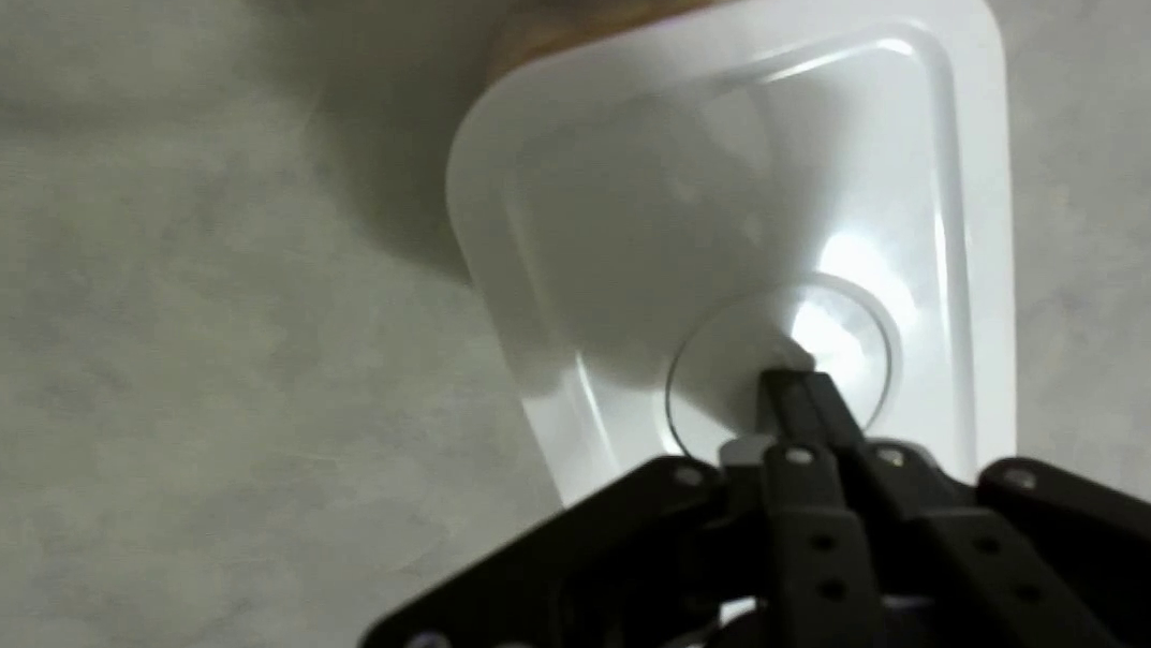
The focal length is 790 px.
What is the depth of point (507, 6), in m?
0.28
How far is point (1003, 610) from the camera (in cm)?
8.6
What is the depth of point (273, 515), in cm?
36.3
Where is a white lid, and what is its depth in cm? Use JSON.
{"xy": [729, 174], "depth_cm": 15.5}
